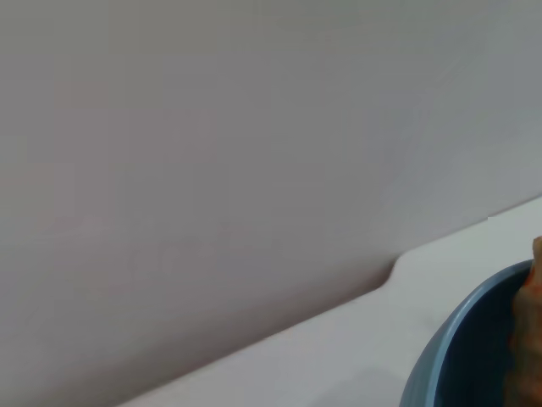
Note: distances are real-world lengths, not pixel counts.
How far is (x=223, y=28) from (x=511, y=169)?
1.125ft

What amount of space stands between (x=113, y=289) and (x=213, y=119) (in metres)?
0.113

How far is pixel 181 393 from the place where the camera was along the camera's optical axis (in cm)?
32.6

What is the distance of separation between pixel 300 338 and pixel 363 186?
118mm

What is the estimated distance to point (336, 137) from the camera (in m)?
0.331

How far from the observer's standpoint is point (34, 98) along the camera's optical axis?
0.218 meters

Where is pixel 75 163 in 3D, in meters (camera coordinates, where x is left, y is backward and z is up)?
(0.089, -0.243, 0.020)

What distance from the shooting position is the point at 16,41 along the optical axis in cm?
20.4

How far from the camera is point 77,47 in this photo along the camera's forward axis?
0.217 meters

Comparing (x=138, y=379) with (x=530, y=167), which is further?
(x=530, y=167)

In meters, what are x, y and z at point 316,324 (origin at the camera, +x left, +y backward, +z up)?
(-0.038, -0.381, -0.087)

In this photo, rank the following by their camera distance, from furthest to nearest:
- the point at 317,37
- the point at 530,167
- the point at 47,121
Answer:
the point at 530,167
the point at 317,37
the point at 47,121

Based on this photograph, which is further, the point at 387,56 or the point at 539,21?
the point at 539,21

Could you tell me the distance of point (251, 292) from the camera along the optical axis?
366mm

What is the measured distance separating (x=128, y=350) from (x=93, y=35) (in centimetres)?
19.7

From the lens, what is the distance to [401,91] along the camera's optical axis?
343 millimetres

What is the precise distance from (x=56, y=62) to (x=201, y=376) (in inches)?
8.44

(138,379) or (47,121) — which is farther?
(138,379)

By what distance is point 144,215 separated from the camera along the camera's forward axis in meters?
0.281

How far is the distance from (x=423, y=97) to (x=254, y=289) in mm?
178

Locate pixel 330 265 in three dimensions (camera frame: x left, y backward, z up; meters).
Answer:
(-0.051, -0.403, -0.047)

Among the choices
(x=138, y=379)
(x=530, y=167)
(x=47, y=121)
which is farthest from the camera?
(x=530, y=167)

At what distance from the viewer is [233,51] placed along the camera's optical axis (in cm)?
25.8
